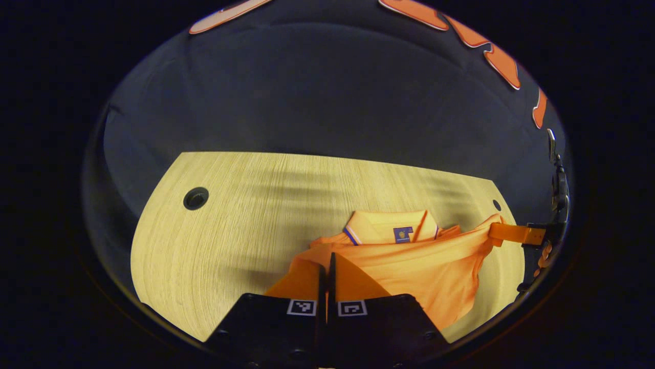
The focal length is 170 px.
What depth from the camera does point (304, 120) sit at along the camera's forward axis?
0.272m

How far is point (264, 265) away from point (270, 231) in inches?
2.30

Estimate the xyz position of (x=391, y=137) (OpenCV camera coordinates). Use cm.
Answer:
(13.0, -11.7, 30.2)

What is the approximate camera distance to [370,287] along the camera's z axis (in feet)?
0.270

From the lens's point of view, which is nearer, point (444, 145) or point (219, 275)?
point (219, 275)

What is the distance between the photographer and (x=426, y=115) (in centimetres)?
24.4

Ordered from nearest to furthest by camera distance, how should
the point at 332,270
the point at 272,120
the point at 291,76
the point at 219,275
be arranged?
the point at 332,270
the point at 219,275
the point at 291,76
the point at 272,120

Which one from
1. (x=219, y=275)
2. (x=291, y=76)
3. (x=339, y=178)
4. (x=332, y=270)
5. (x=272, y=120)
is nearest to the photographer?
(x=332, y=270)

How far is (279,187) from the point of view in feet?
0.935

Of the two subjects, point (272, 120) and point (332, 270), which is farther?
point (272, 120)

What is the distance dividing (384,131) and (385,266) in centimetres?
26.9

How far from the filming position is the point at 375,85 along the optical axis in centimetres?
20.6

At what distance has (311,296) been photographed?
0.073 meters

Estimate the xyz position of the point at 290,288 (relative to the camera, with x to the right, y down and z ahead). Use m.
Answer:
(-0.023, 0.070, 0.081)

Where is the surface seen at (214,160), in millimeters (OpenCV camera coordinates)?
(-262, -72, 309)

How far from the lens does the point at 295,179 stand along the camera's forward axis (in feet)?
1.000

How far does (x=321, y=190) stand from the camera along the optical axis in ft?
0.961

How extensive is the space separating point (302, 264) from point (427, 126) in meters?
0.343

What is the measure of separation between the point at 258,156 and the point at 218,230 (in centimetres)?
20.4

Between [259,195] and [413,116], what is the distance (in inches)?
12.86

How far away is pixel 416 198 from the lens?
30.8cm

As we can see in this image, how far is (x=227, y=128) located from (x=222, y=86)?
10.4cm

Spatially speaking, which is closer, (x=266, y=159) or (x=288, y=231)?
(x=288, y=231)
